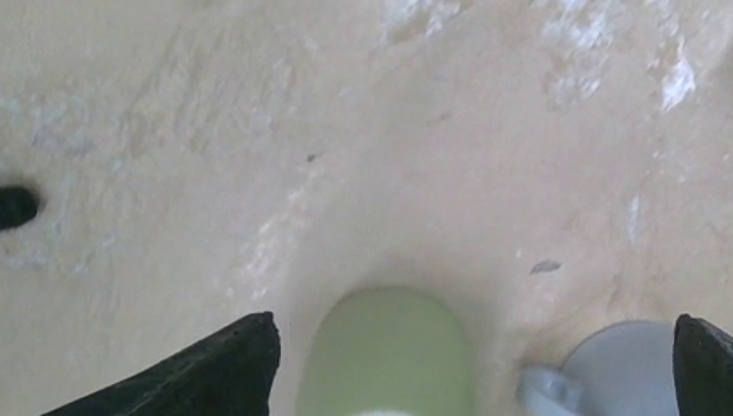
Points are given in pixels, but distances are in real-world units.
The straight-line distance between the point at (x=543, y=197) and the point at (x=611, y=59) is 74mm.
The distance from the camera to the point at (x=543, y=197) is 347mm.
The point at (x=511, y=191) is at a depth of 348mm.
The estimated depth of the point at (x=106, y=297) from the camera is 374mm.
Looking at the point at (x=611, y=59) and the point at (x=37, y=339), the one further back is the point at (x=37, y=339).
Along the camera's viewing axis, the point at (x=654, y=113) is 334mm out.
